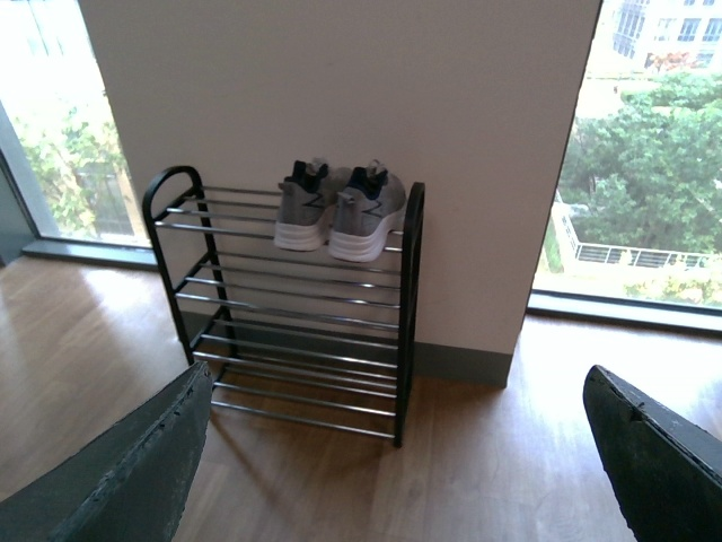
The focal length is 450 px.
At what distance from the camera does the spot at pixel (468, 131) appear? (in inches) roughly 27.6 in
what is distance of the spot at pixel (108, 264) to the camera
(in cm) roughly 167.8 cm
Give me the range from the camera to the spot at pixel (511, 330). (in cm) roughly 91.4 cm
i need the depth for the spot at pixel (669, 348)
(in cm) roughly 117.9 cm
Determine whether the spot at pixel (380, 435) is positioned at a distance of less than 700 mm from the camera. no
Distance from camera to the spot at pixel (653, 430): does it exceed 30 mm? yes
